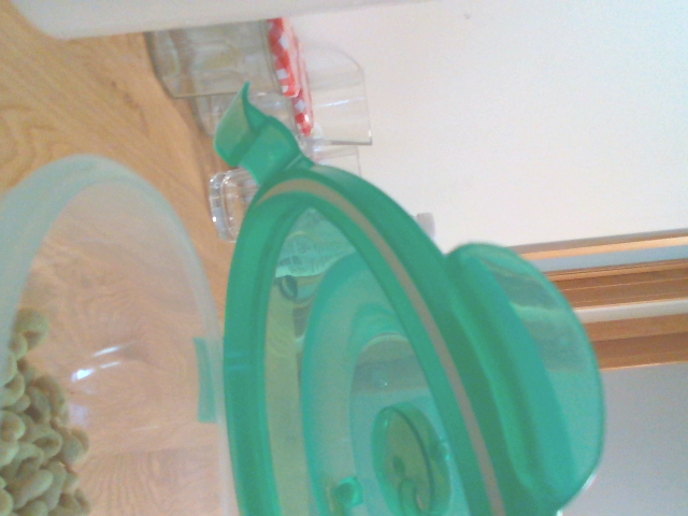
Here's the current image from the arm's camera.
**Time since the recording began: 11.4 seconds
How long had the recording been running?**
11.4 seconds

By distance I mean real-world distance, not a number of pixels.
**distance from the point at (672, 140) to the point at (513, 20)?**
It comes to 31.8 cm.

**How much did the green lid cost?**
The photo can't tell.

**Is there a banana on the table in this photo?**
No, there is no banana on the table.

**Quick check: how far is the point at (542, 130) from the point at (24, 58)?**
I get 67.8 cm.

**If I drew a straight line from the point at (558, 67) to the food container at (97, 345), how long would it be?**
Around 62.0 cm.

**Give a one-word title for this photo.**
Kitchenware

